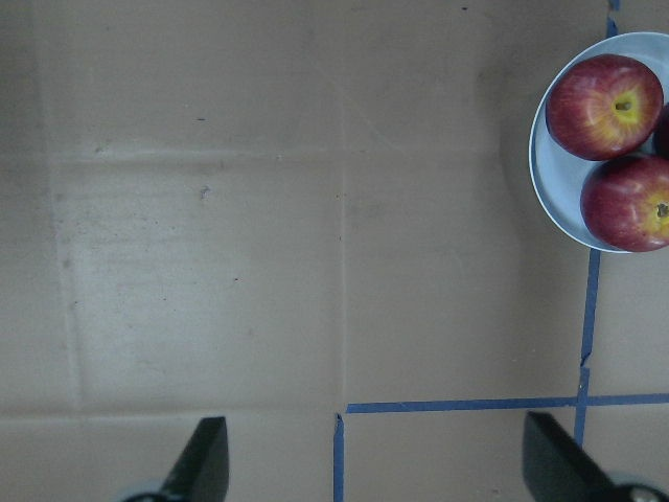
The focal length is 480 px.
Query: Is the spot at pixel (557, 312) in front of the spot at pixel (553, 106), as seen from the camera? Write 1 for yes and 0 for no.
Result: 0
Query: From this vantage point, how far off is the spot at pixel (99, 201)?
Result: The distance between the lens and the spot at pixel (99, 201) is 42.1 cm.
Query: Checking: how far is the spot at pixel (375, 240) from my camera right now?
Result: The camera is separated from the spot at pixel (375, 240) by 43.6 cm.
